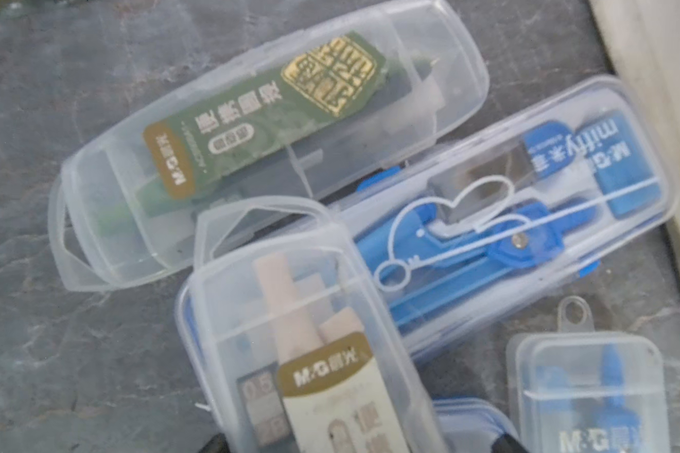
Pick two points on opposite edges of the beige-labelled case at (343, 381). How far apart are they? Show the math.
Physical span ≈ 4.9 cm
Edge pixels: (223, 428), (408, 356)
Span in the image = √((408 - 223)² + (428 - 356)²) = 199 px
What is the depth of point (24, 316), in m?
0.11
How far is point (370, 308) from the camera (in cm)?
8.4
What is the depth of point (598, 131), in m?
0.11
